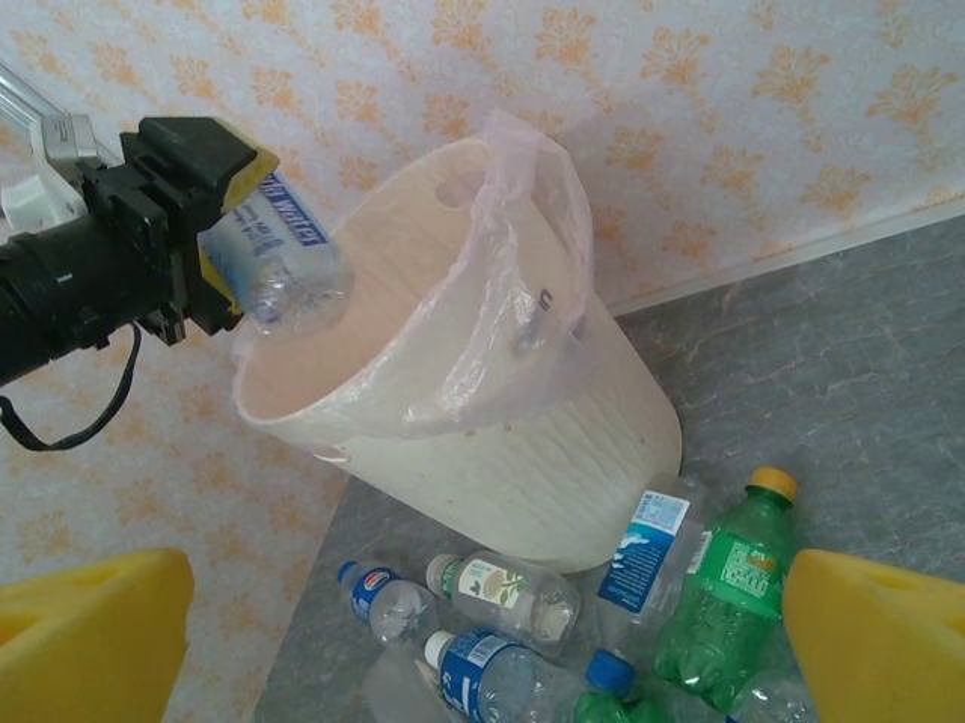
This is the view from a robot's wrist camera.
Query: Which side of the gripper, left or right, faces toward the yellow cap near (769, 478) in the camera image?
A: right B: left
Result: A
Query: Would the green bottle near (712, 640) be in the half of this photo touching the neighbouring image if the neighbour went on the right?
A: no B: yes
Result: B
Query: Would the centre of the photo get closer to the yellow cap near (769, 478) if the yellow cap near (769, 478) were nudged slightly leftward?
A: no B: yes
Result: B
